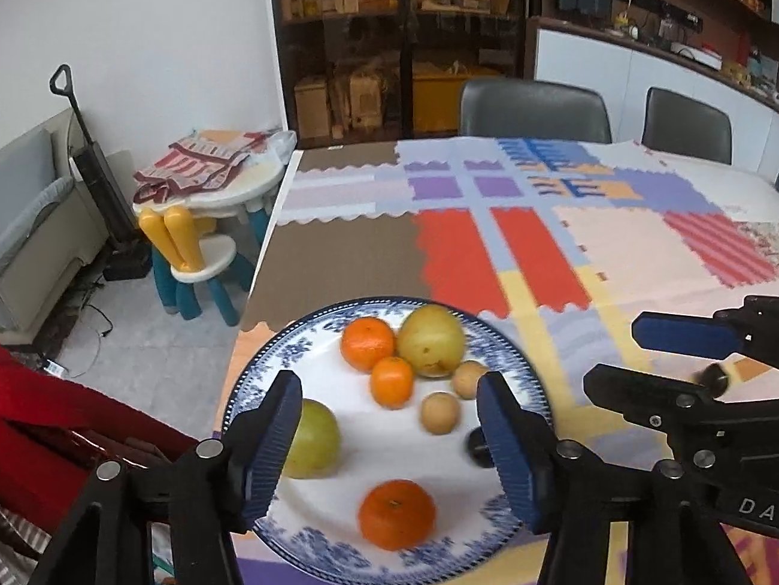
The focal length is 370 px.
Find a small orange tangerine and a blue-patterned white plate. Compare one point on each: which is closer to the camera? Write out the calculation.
Small orange tangerine: at (392, 382), depth: about 22.6 cm
Blue-patterned white plate: at (274, 357), depth: about 26.1 cm
Comparison: 22.6 < 26.1
Closer: small orange tangerine
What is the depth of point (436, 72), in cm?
112.6
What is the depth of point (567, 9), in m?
1.070
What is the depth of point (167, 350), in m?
1.193
